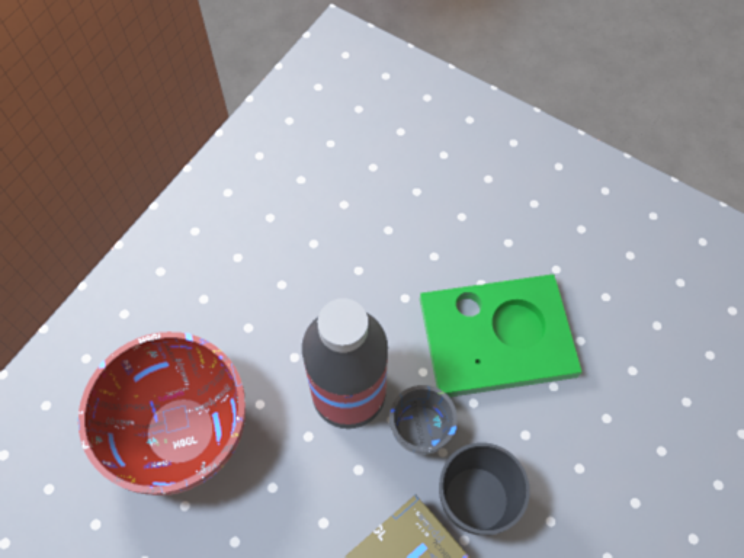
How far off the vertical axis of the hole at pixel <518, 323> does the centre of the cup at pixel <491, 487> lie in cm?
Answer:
13.7
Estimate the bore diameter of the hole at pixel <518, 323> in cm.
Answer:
4.2
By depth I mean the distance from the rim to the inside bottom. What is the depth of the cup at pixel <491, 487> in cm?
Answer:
4.5
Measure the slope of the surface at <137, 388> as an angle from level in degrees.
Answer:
56
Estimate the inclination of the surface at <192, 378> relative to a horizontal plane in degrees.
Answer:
52
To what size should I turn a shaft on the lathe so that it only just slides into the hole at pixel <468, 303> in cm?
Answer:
2.1
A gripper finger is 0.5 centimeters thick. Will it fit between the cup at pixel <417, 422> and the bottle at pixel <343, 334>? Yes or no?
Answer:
Yes.
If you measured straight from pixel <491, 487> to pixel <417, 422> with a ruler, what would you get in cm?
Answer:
7.1
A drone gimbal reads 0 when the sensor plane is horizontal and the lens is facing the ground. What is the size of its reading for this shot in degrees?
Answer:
25
